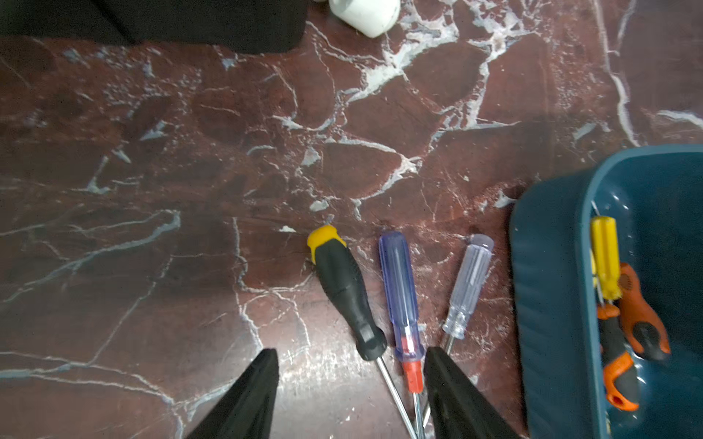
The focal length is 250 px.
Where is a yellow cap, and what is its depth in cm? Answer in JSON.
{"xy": [326, 233], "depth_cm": 14.9}
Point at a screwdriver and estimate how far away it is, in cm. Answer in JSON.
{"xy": [338, 270], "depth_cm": 14.7}
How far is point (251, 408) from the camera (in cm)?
6.8
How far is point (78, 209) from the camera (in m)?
0.138
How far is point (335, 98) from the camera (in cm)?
17.4
